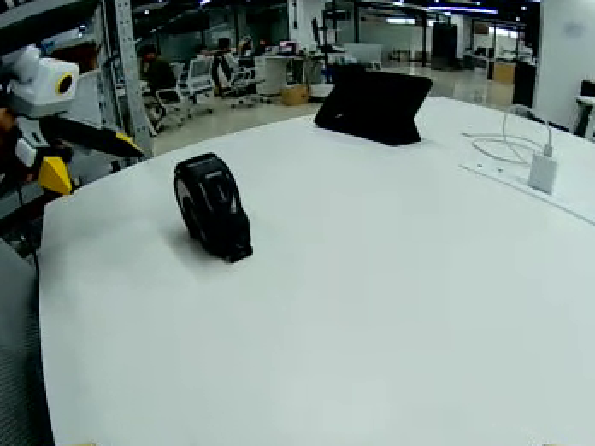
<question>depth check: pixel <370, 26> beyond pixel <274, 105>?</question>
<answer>Yes</answer>
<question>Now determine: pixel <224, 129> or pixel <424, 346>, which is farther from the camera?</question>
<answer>Pixel <224, 129></answer>
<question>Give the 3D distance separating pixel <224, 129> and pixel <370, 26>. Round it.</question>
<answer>380 centimeters</answer>
